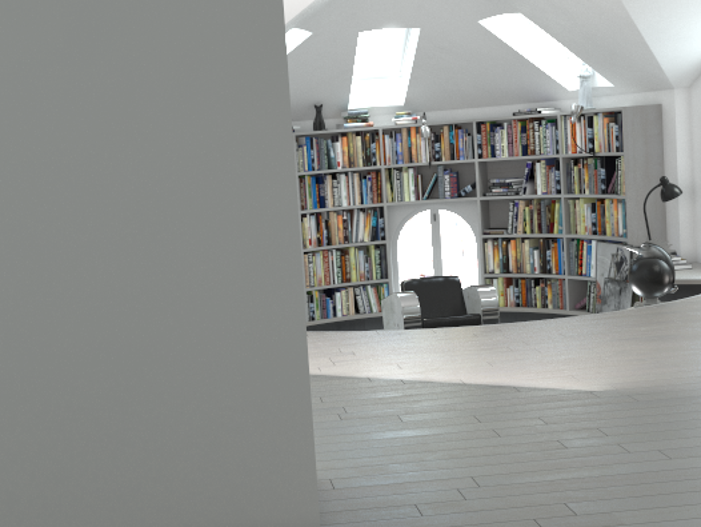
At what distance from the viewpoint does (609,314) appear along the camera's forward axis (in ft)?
25.9

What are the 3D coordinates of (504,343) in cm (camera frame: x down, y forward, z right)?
(47, 708, 90)

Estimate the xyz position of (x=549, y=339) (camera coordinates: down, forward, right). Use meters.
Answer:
(0.45, 7.12, 1.17)

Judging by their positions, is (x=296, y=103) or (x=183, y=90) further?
(x=296, y=103)

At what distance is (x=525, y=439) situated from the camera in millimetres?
4901

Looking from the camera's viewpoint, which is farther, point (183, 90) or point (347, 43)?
point (347, 43)

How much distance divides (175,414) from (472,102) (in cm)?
878

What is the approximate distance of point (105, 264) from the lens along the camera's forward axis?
11.9 ft

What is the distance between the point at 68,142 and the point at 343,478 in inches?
67.2

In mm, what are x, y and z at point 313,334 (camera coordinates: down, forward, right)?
(468, 7834, -245)

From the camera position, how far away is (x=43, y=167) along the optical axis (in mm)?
3586

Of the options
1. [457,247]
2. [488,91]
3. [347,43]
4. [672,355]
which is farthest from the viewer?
[457,247]

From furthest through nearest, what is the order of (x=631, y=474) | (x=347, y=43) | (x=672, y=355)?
(x=347, y=43)
(x=672, y=355)
(x=631, y=474)

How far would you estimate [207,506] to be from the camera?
3.76 metres

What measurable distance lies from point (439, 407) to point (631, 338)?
1.91 m

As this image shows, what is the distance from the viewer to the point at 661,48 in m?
9.44

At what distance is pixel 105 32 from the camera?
3.58m

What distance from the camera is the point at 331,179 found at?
11.9 meters

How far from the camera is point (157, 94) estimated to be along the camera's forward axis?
3613 mm

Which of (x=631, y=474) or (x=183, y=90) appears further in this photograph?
(x=631, y=474)

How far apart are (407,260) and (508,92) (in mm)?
25025

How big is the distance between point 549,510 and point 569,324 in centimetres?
370

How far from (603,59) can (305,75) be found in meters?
2.73
